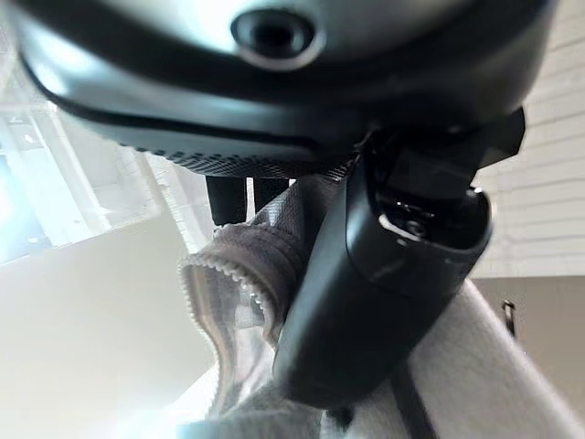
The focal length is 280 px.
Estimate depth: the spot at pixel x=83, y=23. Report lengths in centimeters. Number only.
4.8
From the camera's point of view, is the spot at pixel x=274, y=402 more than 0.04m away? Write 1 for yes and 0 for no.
1
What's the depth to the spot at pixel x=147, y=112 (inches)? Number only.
2.5
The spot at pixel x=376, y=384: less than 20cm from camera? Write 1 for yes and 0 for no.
1
